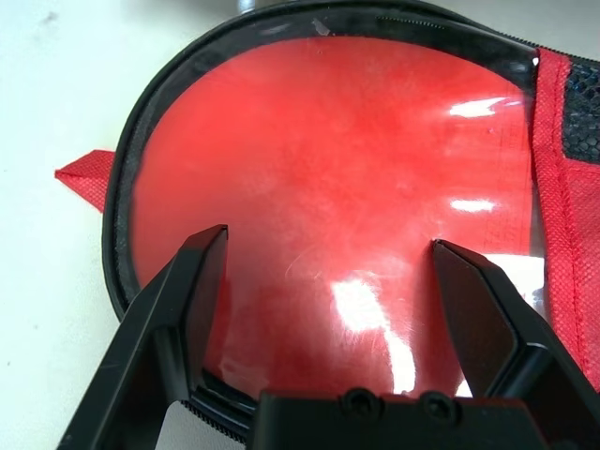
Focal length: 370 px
the spot at (490, 20) distance to camera (millimetres) = 182
far object the spot at (503, 359) vs the spot at (197, 214) = spot at (197, 214)
the spot at (473, 165) depth value (millimetres) = 132
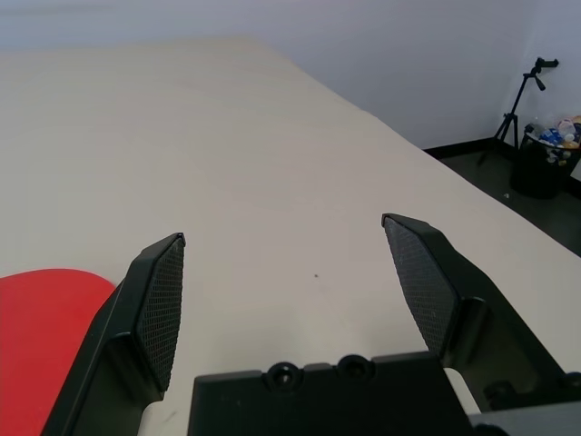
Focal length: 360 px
the spot at (356, 350) distance to camera (millimetres) = 203
the spot at (471, 311) depth value (millimetres) = 85
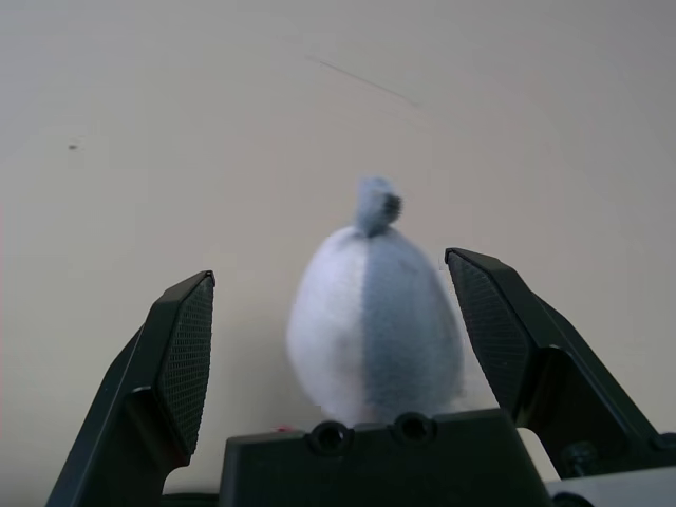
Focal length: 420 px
the spot at (396, 360) distance to camera (millimetres) = 118
the spot at (631, 469) depth value (millimetres) = 62
